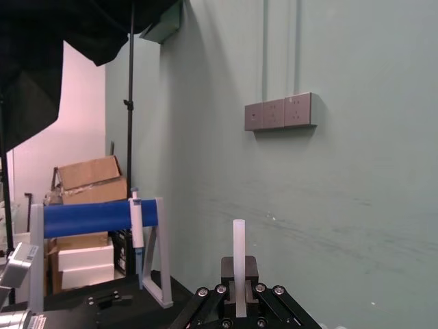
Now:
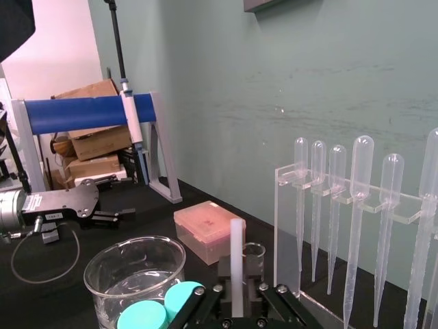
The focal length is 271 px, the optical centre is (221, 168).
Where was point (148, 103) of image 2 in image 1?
[153, 208]
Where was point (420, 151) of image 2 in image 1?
[398, 282]
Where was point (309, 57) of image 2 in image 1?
[299, 178]
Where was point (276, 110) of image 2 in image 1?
[268, 217]
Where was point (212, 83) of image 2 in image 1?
[210, 180]
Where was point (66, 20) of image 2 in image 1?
[82, 98]
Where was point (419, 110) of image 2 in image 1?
[394, 244]
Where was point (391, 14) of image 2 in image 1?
[366, 161]
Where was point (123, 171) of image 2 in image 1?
[110, 246]
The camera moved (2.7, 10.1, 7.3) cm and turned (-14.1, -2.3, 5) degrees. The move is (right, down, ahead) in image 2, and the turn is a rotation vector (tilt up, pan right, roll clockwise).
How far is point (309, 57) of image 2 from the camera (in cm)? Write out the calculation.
Same point in image 1: (299, 178)
Lens distortion: small
With the camera's turn undone = (299, 178) rotated by (14.1, 2.3, -5) degrees = (311, 103)
Disparity in y = 103 - 57 = 46 px
Pixels from centre = 103 - 168 = -65 px
Depth = (focal length * move down - pixels from centre * move ahead) / disparity = (271 * 10.1 - (-65) * 7.3) / 46 = (2737.1 - (-474.5)) / 46 = 3211.6 / 46 = 69.8 cm
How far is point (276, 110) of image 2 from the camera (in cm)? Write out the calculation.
Same point in image 1: (268, 217)
Lens distortion: small
With the camera's turn undone = (268, 217) rotated by (14.1, 2.3, -5) degrees = (280, 145)
Disparity in y = 145 - 110 = 35 px
Pixels from centre = 145 - 168 = -23 px
Depth = (focal length * move down - pixels from centre * move ahead) / disparity = (271 * 10.1 - (-23) * 7.3) / 35 = (2737.1 - (-167.9)) / 35 = 2905 / 35 = 83.0 cm
